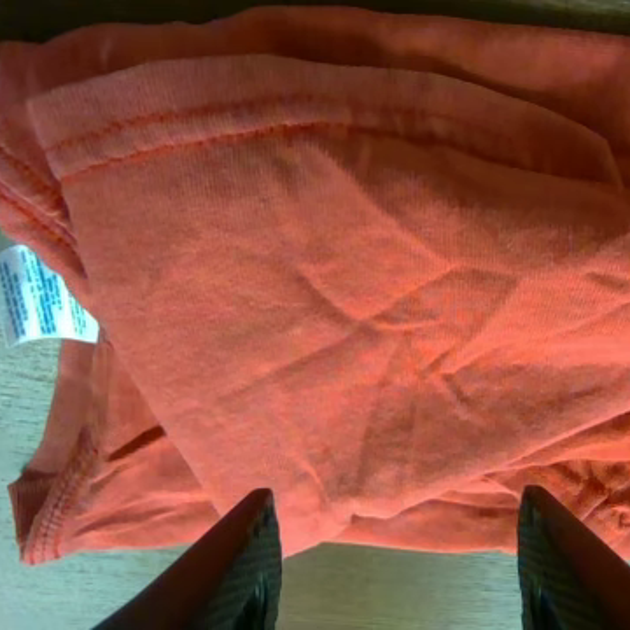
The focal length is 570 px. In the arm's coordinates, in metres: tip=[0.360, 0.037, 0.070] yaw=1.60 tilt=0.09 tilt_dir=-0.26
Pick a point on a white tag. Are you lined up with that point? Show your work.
White tag: pixel (39, 298)
Where the gripper would land: (404, 360)
Gap right in the image ≈ -0.099 m
Gap up in the image ≈ 0.003 m
Image right, in the arm's axes = (cos(yaw), sin(yaw)) = (cos(1.60), sin(1.60)) = (-0.029, 1.000)
Image up, in the arm's axes = (-sin(yaw), cos(yaw)) = (-1.000, -0.029)
Move = gap right × image right + gap up × image up = -0.099 × (-0.029, 1.000) + 0.003 × (-1.000, -0.029) = (0.000, -0.099) m
Target = tip + move = (0.360, 0.037) + (0.000, -0.099) = (0.360, -0.062) m
Length of the move = √(0.000² + (-0.099)²) = 0.099 m
Lined up (within 0.02 m)? 0.099 ≥ 0.02, so no
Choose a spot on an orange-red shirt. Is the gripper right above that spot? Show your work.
Orange-red shirt: pixel (506, 298)
Where the gripper would land: (404, 360)
Gap right in the image ≈ 0.022 m
Gap up in the image ≈ 0.019 m
Image right, in the arm's axes = (cos(yaw), sin(yaw)) = (cos(1.60), sin(1.60)) = (-0.029, 1.000)
Image up, in the arm's axes = (-sin(yaw), cos(yaw)) = (-1.000, -0.029)
Move = gap right × image right + gap up × image up = 0.022 × (-0.029, 1.000) + 0.019 × (-1.000, -0.029) = (-0.020, 0.021) m
Target = tip + move = (0.360, 0.037) + (-0.020, 0.021) = (0.340, 0.058) m
Length of the move = √((-0.020)² + 0.021²) = 0.029 m
Lined up (within 0.02 m)? 0.029 ≥ 0.02, so no
